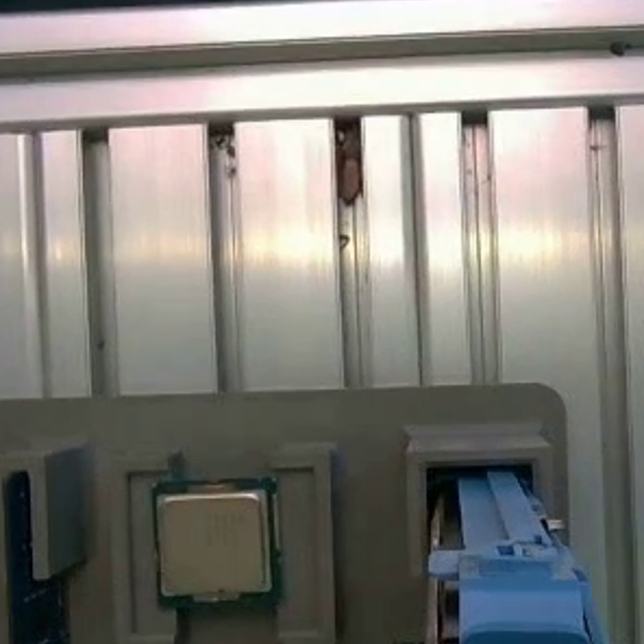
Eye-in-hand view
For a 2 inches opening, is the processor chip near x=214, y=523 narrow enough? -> Yes.
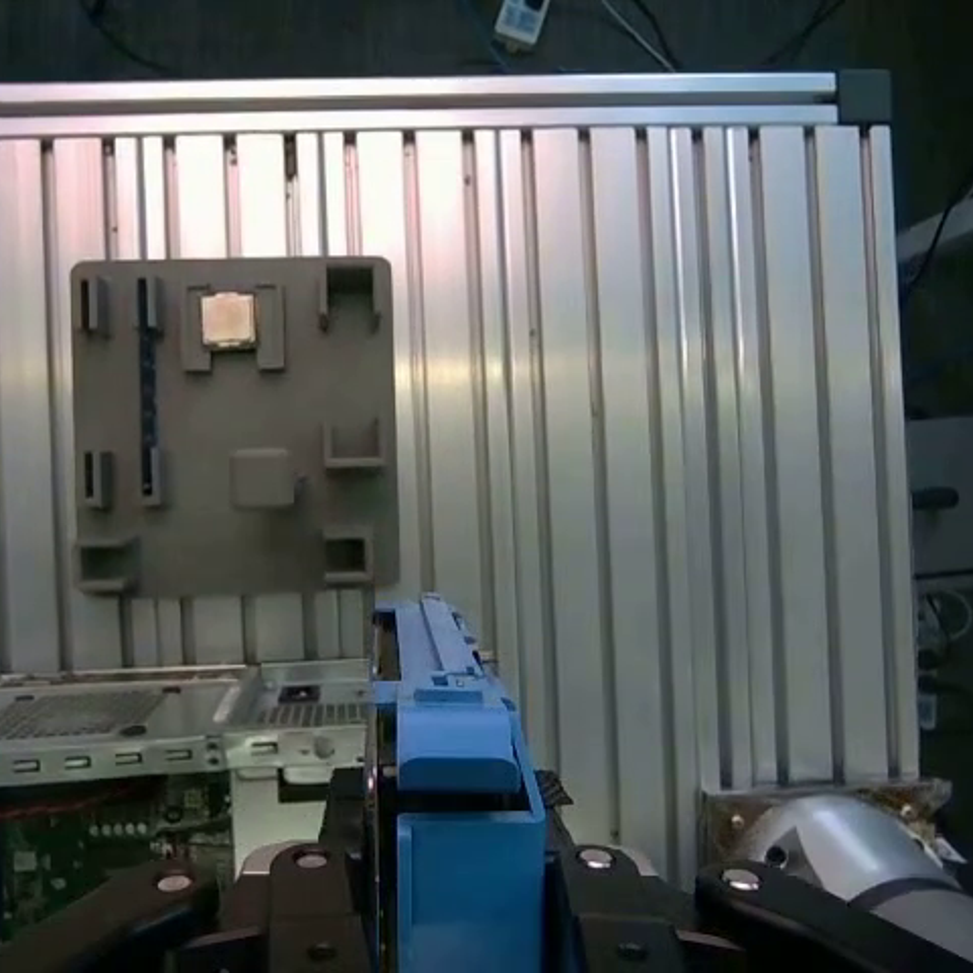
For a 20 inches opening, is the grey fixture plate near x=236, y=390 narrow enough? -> Yes.
